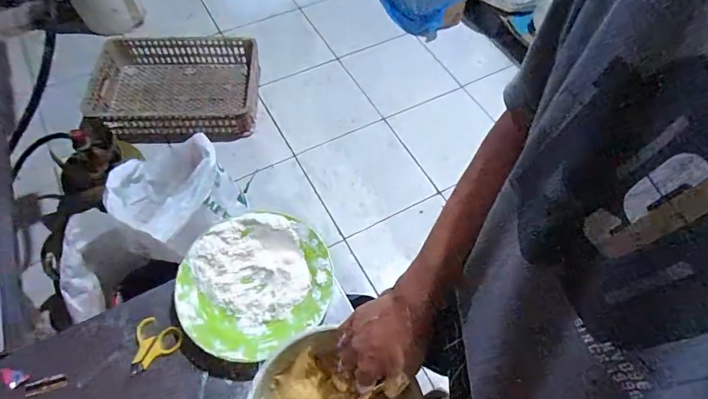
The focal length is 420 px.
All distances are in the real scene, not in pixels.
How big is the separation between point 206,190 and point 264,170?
0.549 meters

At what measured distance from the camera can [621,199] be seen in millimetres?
254

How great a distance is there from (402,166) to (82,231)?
3.571 ft

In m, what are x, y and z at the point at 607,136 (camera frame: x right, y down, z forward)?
(0.153, -0.038, 0.253)

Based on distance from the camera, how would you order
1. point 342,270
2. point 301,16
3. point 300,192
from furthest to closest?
point 301,16
point 300,192
point 342,270

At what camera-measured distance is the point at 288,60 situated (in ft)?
6.337

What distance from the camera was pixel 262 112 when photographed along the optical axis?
1.737 metres

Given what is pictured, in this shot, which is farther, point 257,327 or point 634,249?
point 257,327

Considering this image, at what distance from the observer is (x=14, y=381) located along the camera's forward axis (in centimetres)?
55.7

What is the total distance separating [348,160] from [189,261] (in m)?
1.023

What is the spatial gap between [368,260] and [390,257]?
0.076m

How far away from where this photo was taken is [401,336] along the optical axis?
0.432 meters

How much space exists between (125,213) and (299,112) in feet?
2.869

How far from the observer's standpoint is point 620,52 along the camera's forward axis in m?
0.238

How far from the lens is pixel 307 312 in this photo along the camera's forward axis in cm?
60.2

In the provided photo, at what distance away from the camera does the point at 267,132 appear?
1707 millimetres

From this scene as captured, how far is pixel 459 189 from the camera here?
42.4 cm

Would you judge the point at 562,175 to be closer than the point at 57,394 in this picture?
Yes

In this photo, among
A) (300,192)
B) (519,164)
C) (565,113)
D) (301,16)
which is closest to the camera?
(565,113)

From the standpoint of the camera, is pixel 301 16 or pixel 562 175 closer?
pixel 562 175

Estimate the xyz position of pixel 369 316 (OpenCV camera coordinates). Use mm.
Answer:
(17, 127, 455)

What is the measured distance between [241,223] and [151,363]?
0.226 m

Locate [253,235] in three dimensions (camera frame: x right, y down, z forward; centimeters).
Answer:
(-15.7, 5.5, 65.5)
